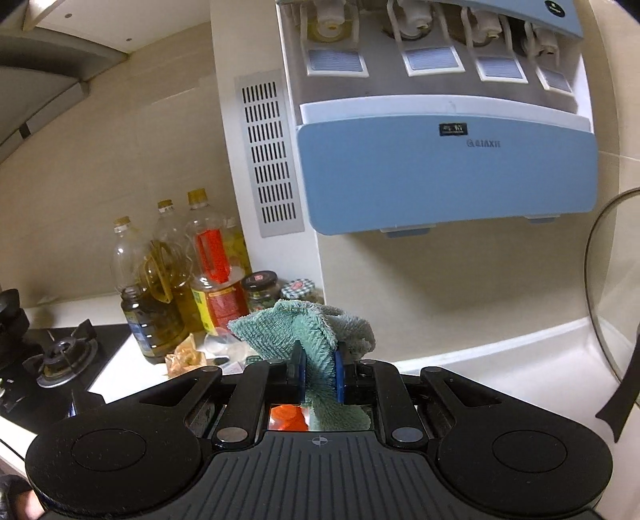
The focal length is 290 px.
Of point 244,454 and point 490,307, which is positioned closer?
point 244,454

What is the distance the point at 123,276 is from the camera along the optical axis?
0.463 m

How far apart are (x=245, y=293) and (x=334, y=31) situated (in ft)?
1.390

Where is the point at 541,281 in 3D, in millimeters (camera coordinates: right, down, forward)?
(302, 6, 323)

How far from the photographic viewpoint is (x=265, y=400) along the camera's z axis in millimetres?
73

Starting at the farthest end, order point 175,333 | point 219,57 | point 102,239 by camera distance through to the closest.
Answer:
point 102,239
point 175,333
point 219,57

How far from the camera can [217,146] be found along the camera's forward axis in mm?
604

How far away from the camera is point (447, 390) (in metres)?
0.072

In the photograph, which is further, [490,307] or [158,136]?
[158,136]

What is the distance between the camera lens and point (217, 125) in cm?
58.5

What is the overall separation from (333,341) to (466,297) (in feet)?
0.909

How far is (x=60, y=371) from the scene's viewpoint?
48.3 centimetres

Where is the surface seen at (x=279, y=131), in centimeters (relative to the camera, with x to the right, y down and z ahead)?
(-5.8, -24.3, 46.9)

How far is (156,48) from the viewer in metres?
0.504

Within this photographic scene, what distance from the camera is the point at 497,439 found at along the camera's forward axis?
1.94 inches

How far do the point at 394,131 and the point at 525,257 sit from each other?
24.6 centimetres

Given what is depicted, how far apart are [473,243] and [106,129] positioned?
0.840 meters

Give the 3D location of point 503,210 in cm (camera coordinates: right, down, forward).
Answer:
(16.1, -5.6, 22.0)

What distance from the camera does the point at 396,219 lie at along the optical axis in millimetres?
224

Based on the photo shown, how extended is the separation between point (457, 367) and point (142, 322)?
511mm

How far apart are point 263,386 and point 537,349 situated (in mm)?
446

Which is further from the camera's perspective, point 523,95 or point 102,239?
point 102,239

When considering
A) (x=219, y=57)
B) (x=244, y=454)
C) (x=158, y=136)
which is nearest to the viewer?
(x=244, y=454)
